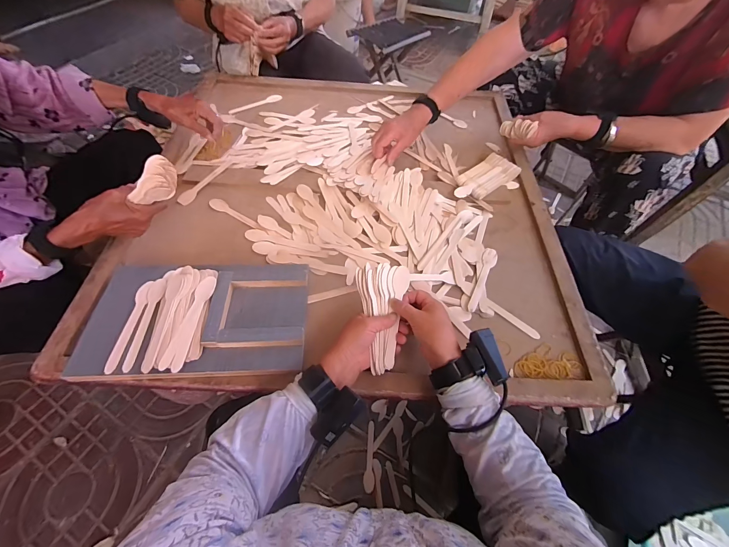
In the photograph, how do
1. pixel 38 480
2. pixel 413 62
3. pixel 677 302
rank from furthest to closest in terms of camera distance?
pixel 413 62 → pixel 38 480 → pixel 677 302

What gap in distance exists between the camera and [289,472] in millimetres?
373

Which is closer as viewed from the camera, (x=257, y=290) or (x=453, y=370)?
(x=453, y=370)

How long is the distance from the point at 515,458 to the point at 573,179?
4.272 feet

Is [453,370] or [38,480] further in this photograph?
[38,480]

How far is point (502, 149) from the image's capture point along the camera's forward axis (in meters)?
0.78

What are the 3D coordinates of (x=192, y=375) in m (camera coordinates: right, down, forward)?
(-0.245, 0.145, 0.439)

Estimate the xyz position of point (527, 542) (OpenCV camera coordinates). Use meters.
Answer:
(0.143, 0.236, 0.271)

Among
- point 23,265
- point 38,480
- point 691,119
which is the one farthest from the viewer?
point 38,480

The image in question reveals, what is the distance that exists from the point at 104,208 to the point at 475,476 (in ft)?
2.19

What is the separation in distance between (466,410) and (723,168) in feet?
3.22

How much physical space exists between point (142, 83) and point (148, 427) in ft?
6.00

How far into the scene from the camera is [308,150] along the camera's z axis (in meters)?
0.74

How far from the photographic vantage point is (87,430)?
0.80 metres

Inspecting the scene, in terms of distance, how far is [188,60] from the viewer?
1.81m

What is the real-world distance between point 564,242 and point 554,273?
0.289ft

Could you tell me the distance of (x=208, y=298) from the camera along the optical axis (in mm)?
492

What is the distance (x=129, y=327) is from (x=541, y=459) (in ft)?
1.93

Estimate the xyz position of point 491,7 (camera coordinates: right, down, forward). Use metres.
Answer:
(0.669, -1.398, 1.621)

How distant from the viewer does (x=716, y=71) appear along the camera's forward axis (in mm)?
564

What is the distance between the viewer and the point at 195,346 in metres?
0.45

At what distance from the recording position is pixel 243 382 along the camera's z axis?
1.491 feet
